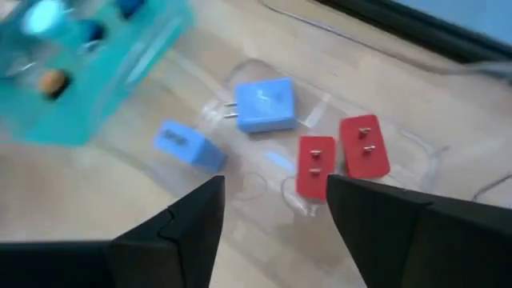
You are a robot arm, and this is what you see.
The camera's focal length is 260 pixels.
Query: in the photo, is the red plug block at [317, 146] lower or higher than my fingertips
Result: Higher.
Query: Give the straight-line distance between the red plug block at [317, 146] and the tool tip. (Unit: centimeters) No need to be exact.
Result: 9 centimetres.
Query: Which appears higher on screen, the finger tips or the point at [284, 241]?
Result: The finger tips.
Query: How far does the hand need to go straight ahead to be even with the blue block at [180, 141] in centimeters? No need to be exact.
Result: 12 centimetres.
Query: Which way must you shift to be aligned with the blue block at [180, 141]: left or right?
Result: Left.
